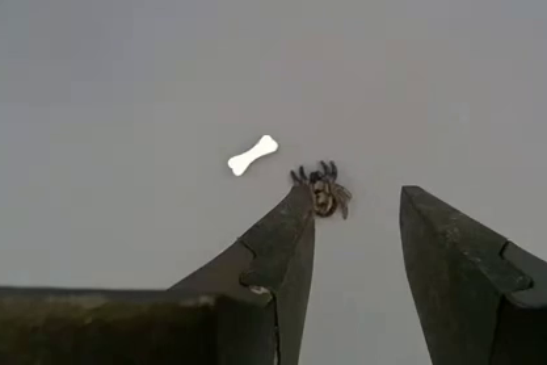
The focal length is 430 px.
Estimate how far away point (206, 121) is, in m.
0.213
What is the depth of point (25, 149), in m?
0.201
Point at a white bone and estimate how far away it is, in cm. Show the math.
Location: (265, 147)
Endpoints: (232, 169), (273, 140)
Apparent size = sqrt((273 - 232)^2 + (169 - 140)^2) = 50 px
True size: about 2.4 cm
Distance from the camera = focal length * true size / apparent size = 430 * 2.4 / 50 = 20.6 cm
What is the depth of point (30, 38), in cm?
21.9
